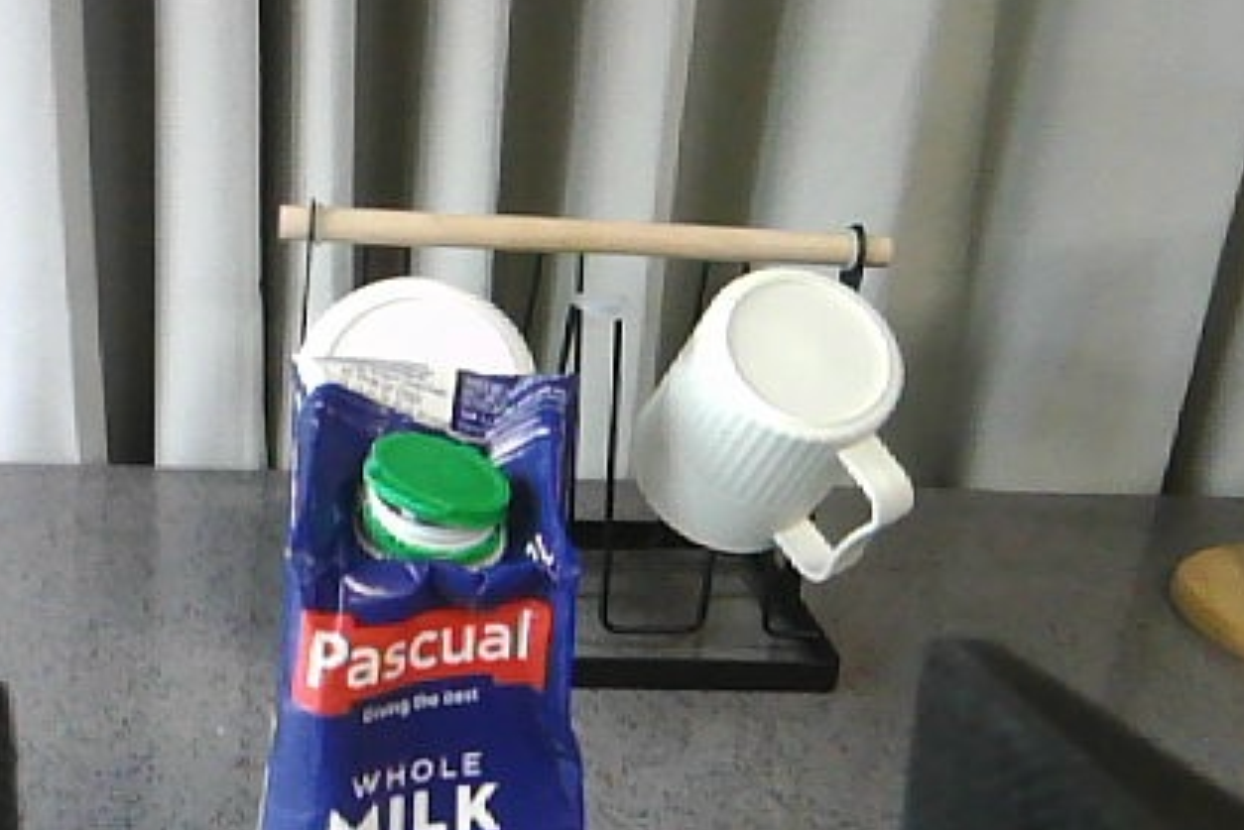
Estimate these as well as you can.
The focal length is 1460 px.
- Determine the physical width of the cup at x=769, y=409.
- 9.8 cm
